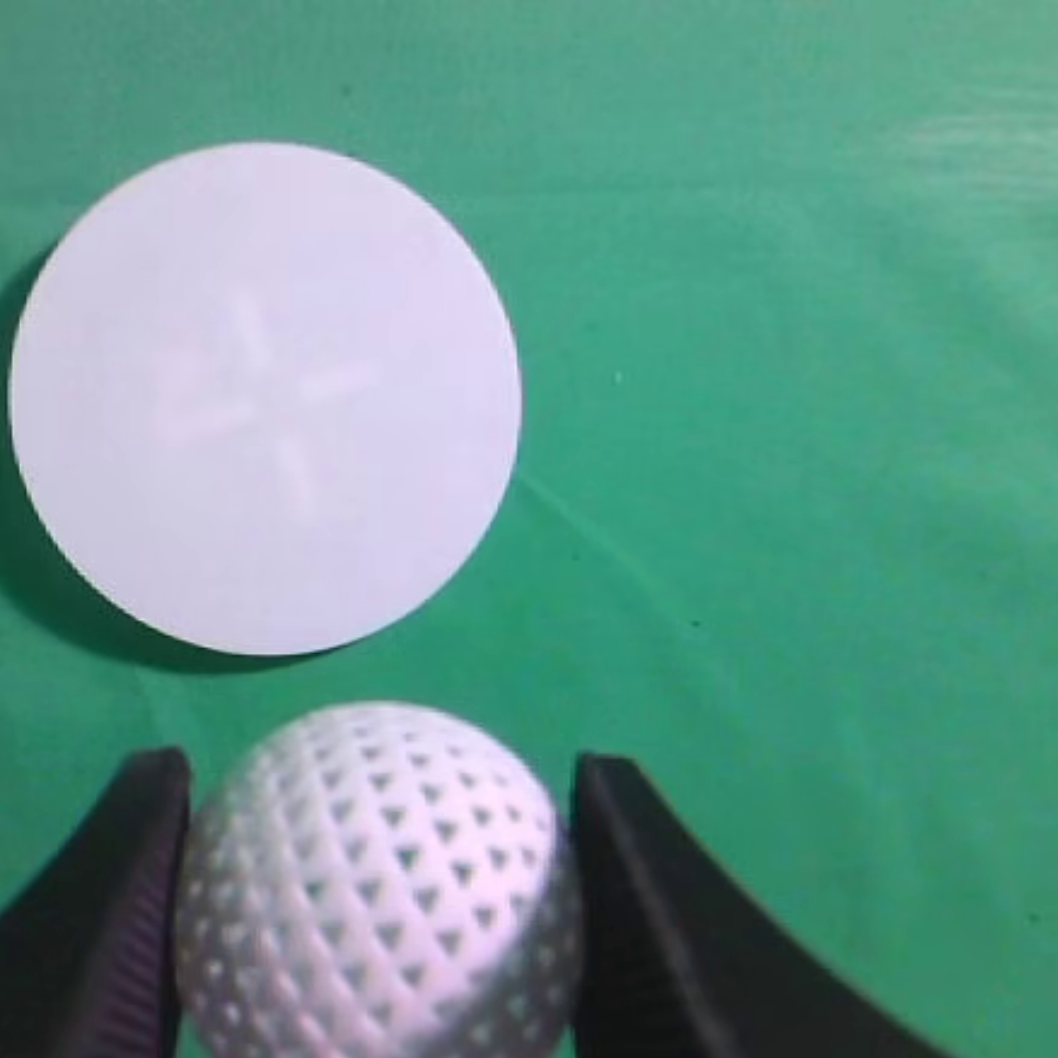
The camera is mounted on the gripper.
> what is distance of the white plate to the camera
approx. 27.6 cm
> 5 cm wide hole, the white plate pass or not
nope
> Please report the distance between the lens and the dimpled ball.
approx. 9.6 cm
